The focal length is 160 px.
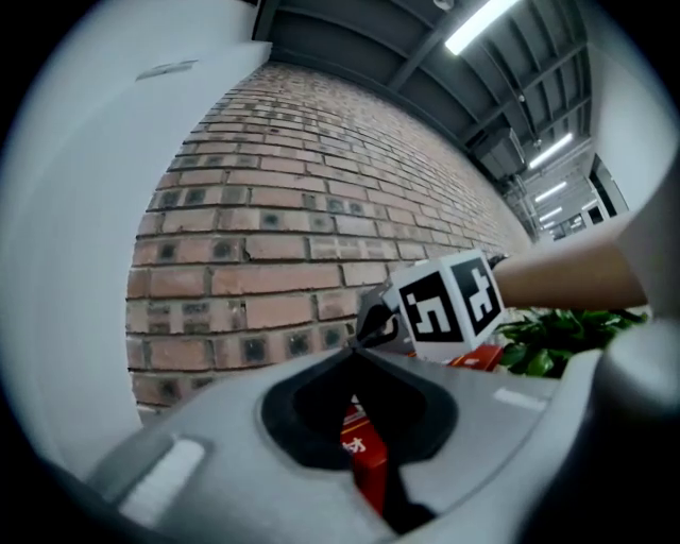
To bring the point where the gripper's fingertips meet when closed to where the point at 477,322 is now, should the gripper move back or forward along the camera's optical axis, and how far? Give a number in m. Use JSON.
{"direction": "back", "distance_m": 0.023}

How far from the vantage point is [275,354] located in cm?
23.4

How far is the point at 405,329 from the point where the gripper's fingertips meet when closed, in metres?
0.09

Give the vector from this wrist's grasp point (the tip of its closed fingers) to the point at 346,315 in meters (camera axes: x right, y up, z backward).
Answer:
(-0.006, -0.036, -0.198)

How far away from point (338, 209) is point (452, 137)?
8.437ft

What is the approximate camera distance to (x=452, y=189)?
821mm

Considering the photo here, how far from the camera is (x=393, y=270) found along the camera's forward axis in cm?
39.4

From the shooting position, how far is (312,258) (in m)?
0.32

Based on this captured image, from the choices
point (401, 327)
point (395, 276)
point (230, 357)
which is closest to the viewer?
point (395, 276)

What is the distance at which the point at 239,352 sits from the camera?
21.2cm

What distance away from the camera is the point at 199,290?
211 mm

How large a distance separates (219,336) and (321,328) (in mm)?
173

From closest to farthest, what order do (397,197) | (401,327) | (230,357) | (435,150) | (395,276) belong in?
(395,276) → (401,327) → (230,357) → (397,197) → (435,150)

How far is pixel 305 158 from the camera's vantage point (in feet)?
1.30

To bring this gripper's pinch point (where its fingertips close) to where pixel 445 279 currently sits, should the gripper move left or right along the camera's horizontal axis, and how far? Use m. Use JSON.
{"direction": "right", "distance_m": 0.056}

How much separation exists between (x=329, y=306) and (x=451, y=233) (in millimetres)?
613

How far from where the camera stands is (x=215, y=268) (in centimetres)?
23.2

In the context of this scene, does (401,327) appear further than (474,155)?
No

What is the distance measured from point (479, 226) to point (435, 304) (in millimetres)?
1145

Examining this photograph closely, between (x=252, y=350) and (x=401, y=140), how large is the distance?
44.39 inches

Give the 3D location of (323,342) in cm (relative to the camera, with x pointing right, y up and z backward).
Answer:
(-4.0, -13.2, -27.3)

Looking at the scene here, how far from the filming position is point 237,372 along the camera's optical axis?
20.0cm

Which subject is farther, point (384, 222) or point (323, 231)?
point (384, 222)

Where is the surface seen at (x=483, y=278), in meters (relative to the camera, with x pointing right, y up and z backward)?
(0.108, -0.007, -0.103)

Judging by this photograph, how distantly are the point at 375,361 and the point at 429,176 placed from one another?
935 mm

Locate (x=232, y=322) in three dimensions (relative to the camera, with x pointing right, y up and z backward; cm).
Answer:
(-18.4, -8.6, -22.1)
